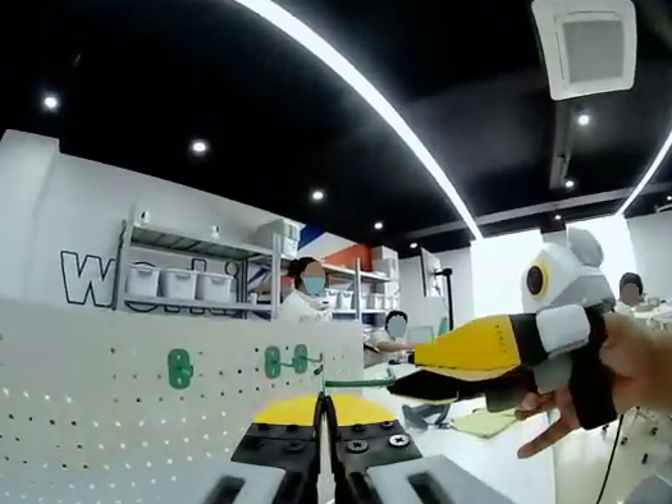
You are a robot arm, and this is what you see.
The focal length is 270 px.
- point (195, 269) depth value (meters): 2.57
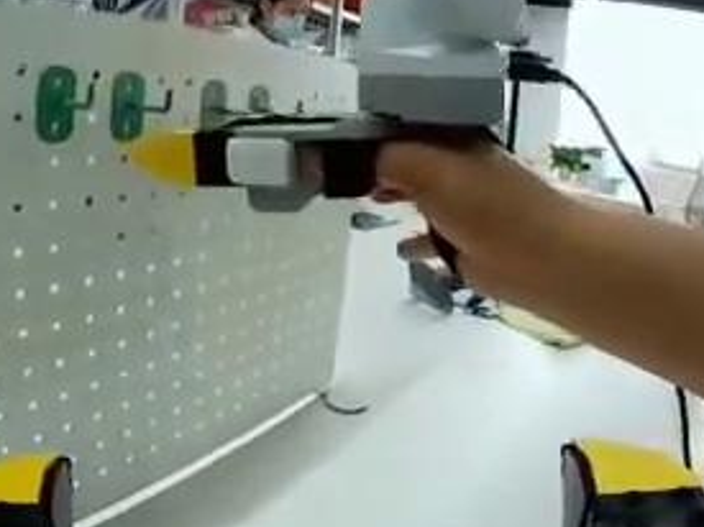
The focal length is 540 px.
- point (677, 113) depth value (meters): 4.90
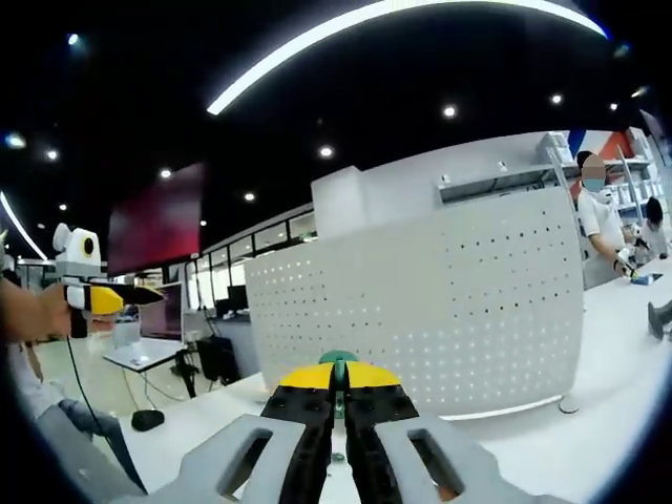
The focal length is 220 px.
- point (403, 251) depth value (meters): 0.35
